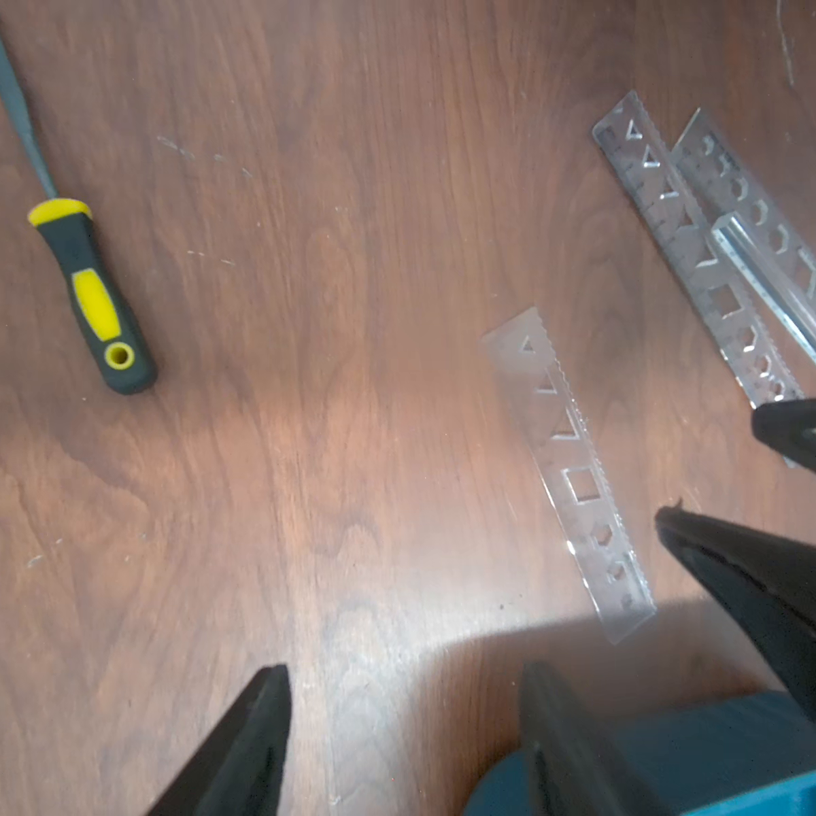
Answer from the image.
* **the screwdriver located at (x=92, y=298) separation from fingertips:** 15 cm.
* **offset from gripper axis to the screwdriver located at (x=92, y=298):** 10 cm left / 5 cm up.
